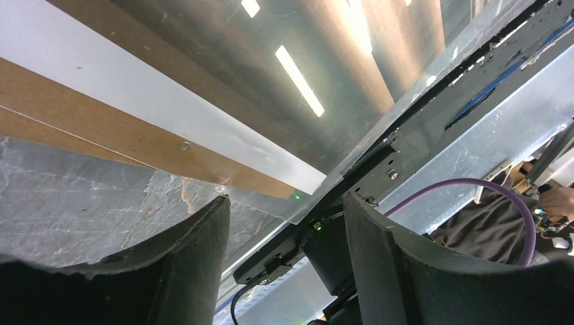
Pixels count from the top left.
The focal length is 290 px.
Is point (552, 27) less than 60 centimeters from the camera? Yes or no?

Yes

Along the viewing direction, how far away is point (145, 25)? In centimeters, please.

8.1 centimeters

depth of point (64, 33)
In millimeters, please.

72 millimeters

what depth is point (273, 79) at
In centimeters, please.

12.0 centimeters

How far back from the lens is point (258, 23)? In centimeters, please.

10.0 centimeters

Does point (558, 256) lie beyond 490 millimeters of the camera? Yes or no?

Yes

